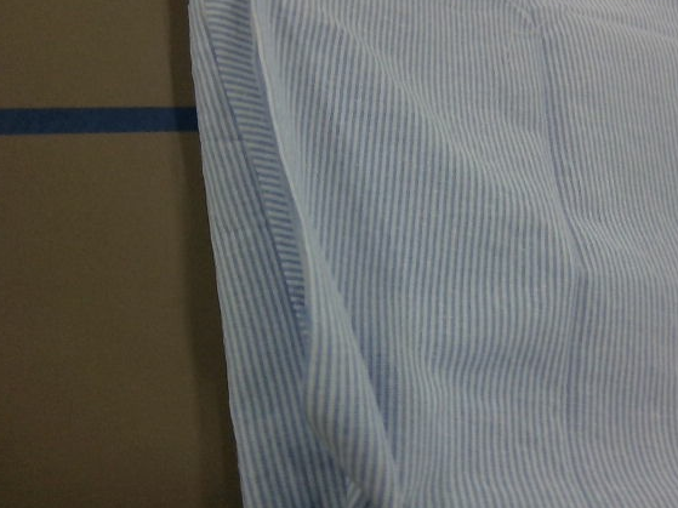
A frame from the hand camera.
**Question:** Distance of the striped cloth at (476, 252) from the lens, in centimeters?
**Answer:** It's roughly 19.4 cm from the lens.

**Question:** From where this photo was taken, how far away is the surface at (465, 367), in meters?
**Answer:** The camera is 0.183 m from the surface at (465, 367).

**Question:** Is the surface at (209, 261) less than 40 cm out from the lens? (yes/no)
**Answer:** Yes

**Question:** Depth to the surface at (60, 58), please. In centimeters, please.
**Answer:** 19.8 cm or so.

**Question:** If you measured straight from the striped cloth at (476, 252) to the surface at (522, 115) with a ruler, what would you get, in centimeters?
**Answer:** Estimated: 7.0 cm.

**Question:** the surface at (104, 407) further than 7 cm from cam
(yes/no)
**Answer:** Yes

